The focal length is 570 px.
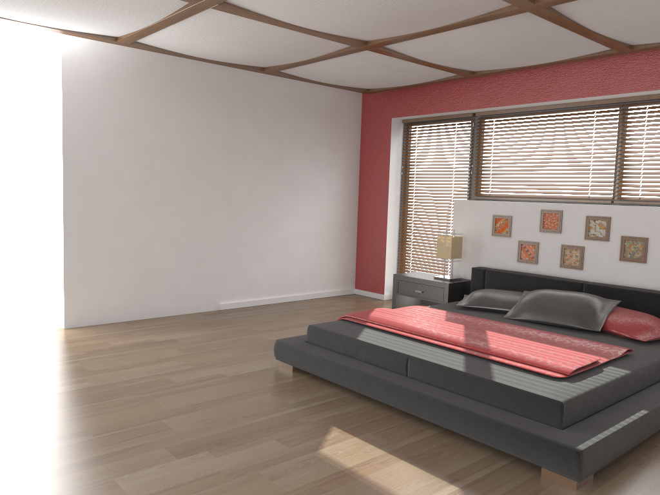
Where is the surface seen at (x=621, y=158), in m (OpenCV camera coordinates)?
(2.47, -0.76, 4.86)

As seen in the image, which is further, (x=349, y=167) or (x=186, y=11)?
(x=349, y=167)

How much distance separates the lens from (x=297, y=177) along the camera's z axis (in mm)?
6338

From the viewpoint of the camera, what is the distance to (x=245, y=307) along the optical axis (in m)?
6.01

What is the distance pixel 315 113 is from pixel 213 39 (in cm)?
227

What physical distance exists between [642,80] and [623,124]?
0.39m

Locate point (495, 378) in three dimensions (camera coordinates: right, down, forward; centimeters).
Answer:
(84, 66, 290)

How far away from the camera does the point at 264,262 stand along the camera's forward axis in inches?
242

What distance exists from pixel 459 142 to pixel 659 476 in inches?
164

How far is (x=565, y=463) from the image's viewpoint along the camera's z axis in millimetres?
2413

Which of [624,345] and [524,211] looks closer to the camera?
[624,345]

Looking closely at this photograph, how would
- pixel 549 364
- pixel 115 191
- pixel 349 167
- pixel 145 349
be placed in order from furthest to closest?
pixel 349 167
pixel 115 191
pixel 145 349
pixel 549 364

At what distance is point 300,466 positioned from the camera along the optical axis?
2.55m

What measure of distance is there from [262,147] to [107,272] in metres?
2.03

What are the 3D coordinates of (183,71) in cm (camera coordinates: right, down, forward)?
(-137, -164, 535)

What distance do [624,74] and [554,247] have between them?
1.50m

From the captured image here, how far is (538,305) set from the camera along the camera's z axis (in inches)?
168

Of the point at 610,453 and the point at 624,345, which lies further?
the point at 624,345

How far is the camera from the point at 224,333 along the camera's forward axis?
4880 millimetres

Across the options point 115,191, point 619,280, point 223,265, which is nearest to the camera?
point 619,280

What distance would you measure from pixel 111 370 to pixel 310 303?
2830mm

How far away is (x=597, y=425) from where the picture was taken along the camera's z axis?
8.69 ft

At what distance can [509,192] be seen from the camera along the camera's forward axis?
5.61 meters
